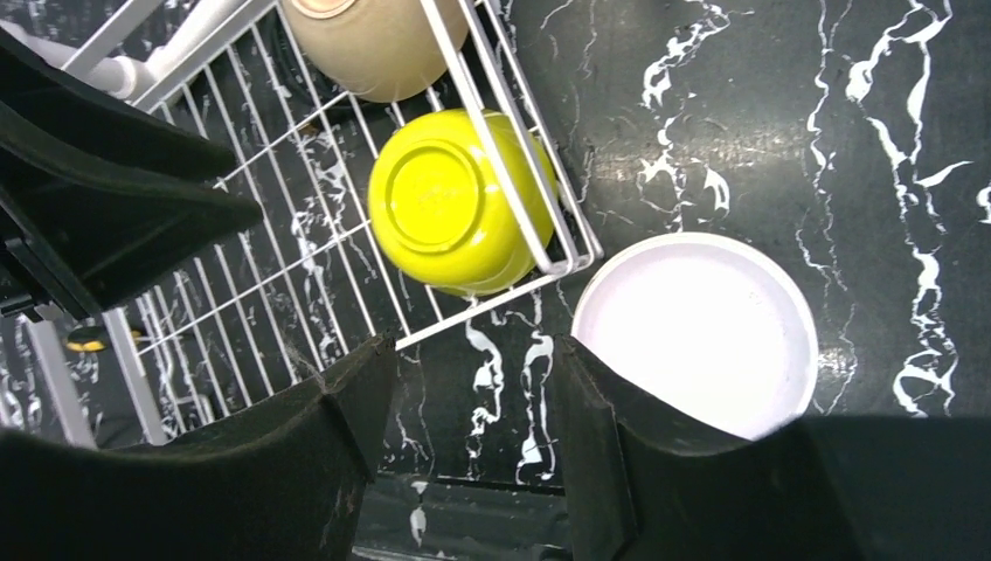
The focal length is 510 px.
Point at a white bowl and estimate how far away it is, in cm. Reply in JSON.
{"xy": [693, 316], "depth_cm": 27.0}
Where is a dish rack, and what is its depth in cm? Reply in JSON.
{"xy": [217, 306], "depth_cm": 45.6}
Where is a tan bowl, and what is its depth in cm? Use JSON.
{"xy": [366, 40], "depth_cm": 28.0}
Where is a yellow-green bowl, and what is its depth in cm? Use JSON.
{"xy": [445, 228], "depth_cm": 26.6}
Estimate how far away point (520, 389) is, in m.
0.36
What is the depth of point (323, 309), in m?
0.41
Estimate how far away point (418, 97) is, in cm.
36.2
